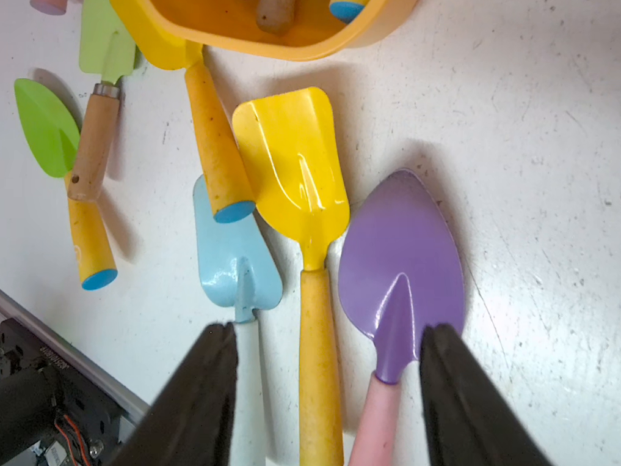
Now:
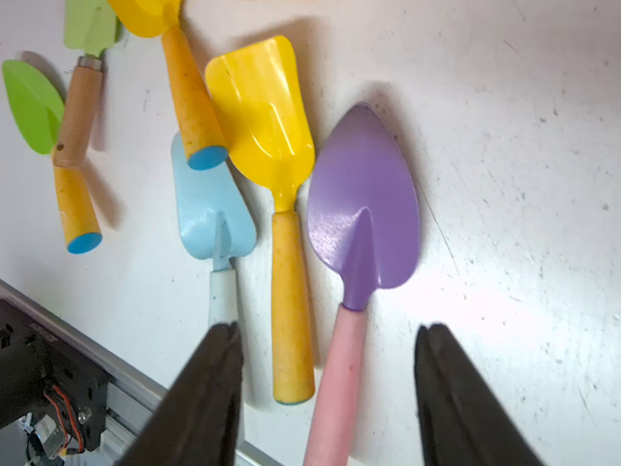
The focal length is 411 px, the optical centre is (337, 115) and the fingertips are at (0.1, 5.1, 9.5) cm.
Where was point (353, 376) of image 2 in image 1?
[385, 454]
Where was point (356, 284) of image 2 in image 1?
[391, 356]
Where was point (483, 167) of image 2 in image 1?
[536, 246]
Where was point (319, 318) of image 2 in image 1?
[348, 381]
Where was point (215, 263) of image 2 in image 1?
[238, 314]
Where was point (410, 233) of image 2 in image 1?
[452, 307]
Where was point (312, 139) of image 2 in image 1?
[346, 196]
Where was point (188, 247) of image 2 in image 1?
[208, 293]
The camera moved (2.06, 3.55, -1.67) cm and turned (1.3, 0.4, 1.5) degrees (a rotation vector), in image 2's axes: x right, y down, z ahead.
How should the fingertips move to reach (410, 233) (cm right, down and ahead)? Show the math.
In image 1: (452, 307)
Lens distortion: small
With the camera's turn undone = (452, 307) rotated by (-1.3, -0.4, -1.5) degrees = (455, 315)
Disparity in y = 315 - 233 = 82 px
Pixels from centre = 315 - 115 = 200 px
Depth = (focal length · move down - pixels from centre · move ahead) / disparity = (411 · 3.55 - 200 · (-1.67)) / 82 = (1459.05 - (-334)) / 82 = 1793.05 / 82 = 21.9 cm
Right of the camera ≈ 3.9 cm
Down from the camera ≈ 5.9 cm
Offset = (right, down, depth) - fingertips = (3.9, 5.9, 21.9) - (0.1, 5.1, 9.5) = (3.8, 0.8, 12.4) cm
If I closed now, would that point be between the fingertips? no
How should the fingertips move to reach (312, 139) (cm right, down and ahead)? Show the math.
In image 1: (346, 196)
Lens distortion: small
With the camera's turn undone = (346, 196) rotated by (-1.3, -0.4, -1.5) degrees = (345, 205)
Disparity in y = 205 - 139 = 66 px
Pixels from centre = 205 - 115 = 90 px
Depth = (focal length · move down - pixels from centre · move ahead) / disparity = (411 · 3.55 - 90 · (-1.67)) / 66 = (1459.05 - (-150.3)) / 66 = 1609.35 / 66 = 24.4 cm
Right of the camera = (x - centre x) · depth / focal length = (312 - 337) · 24.4 / 411 = -1.5 cm
Down from the camera = (y - centre y) · depth / focal length = (139 - 115) · 24.4 / 411 = 1.4 cm
Offset = (right, down, depth) - fingertips = (-1.5, 1.4, 24.4) - (0.1, 5.1, 9.5) = (-1.6, -3.7, 14.9) cm
If I closed now, would that point be between the fingertips? no
